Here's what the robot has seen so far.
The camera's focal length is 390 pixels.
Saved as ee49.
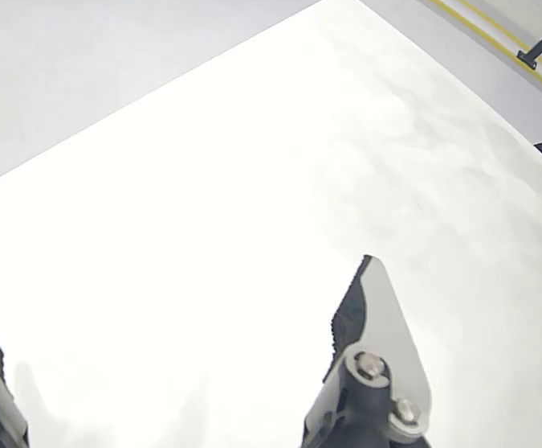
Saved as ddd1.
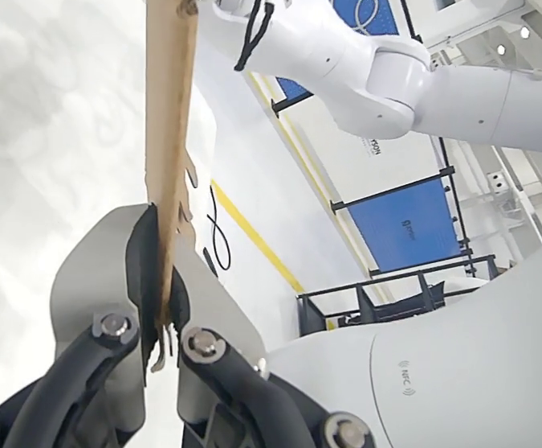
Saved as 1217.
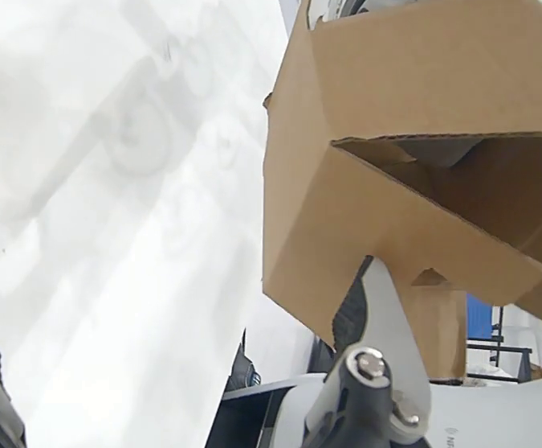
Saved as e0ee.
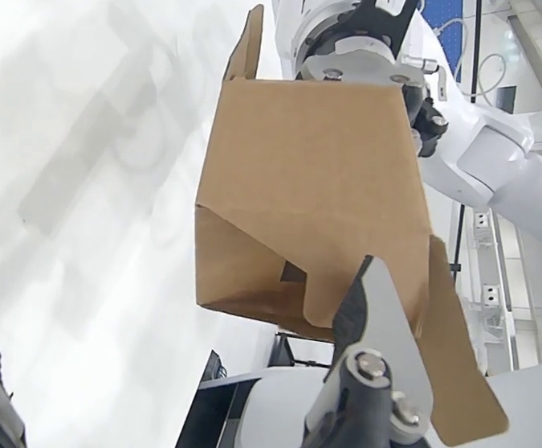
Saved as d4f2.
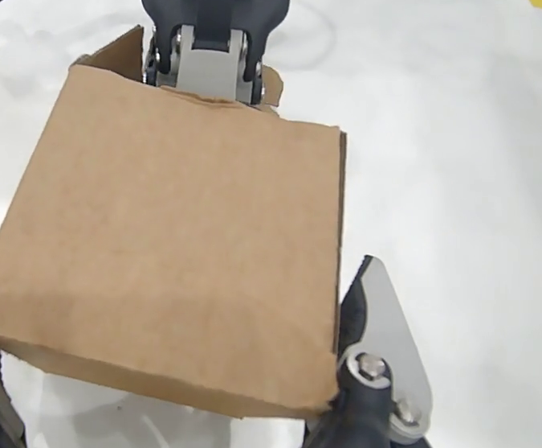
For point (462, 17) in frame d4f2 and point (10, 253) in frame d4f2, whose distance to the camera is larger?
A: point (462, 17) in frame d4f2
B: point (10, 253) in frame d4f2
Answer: A
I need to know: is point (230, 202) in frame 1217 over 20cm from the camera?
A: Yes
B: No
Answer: A
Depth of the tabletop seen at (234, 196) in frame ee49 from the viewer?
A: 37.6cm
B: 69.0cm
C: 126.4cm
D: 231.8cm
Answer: A
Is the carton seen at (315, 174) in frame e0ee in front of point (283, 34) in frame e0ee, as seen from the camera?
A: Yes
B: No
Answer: A
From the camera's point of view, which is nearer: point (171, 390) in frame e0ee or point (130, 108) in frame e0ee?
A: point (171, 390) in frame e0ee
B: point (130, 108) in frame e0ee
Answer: B
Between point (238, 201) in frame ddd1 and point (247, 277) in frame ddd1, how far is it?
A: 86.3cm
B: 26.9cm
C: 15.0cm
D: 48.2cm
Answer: D
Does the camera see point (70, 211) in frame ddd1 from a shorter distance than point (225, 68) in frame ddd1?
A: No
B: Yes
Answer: B
